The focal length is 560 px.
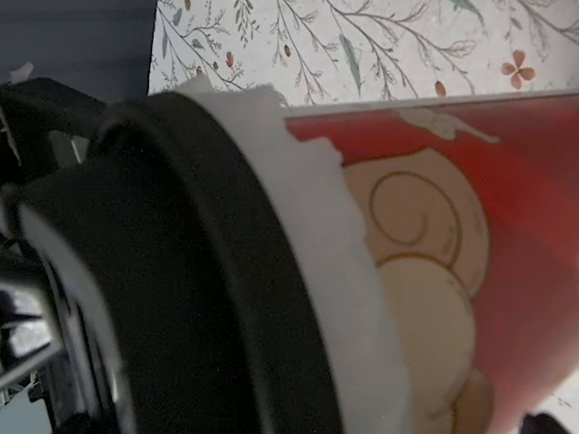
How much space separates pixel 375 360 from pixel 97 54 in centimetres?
57.2

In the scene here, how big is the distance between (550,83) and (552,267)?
13.2 cm

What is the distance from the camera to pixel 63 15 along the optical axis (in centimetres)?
53.2

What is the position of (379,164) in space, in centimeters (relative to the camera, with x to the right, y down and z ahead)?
(1.4, -0.8, 8.7)

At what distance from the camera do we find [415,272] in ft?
0.270

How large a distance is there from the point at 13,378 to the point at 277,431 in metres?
0.071

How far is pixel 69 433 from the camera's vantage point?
9.1 cm

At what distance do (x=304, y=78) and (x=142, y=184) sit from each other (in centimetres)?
27.3

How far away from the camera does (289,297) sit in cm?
7.2

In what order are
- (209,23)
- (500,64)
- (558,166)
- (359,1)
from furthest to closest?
(209,23) > (359,1) > (500,64) > (558,166)

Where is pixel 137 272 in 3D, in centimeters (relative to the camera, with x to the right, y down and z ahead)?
(-1.9, 0.6, 7.4)

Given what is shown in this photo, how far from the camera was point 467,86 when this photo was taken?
0.240 meters

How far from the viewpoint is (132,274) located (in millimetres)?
74

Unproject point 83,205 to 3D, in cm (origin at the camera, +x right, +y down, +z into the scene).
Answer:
(-2.8, -0.2, 8.0)

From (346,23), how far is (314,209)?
0.798 feet

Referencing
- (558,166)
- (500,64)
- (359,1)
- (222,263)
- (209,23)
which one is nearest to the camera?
(222,263)

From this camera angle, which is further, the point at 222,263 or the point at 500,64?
the point at 500,64

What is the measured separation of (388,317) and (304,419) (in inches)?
0.66

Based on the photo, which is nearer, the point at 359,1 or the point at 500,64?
the point at 500,64

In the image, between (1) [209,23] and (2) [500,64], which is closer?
(2) [500,64]

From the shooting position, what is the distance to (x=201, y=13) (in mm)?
437

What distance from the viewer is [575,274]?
0.106m

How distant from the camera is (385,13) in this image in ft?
0.886
